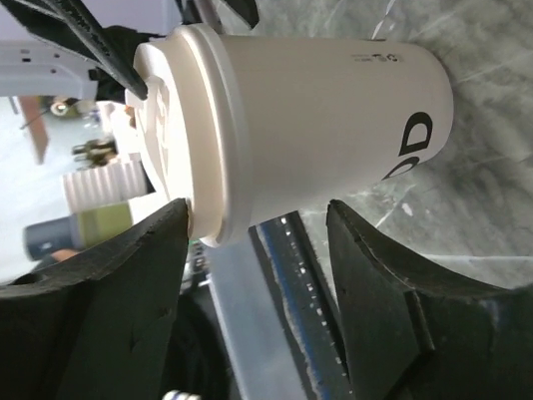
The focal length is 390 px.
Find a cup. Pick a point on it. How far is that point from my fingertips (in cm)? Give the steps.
Where the fingertips would meet: at (258, 207), depth ≈ 14.9 cm
Cup: at (260, 128), depth ≈ 12.4 cm
Forward = object depth − fingertip depth = 12.4 − 14.9 = -2.5 cm
Right of the fingertips ≈ 0.1 cm
Down from the fingertips ≈ -2.8 cm
Distance = √(forward² + right² + down²) = √((-2.5)² + 0.1² + (-2.8)²) = 3.8 cm
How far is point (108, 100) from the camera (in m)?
0.475
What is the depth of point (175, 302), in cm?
12.6
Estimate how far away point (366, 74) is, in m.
0.150
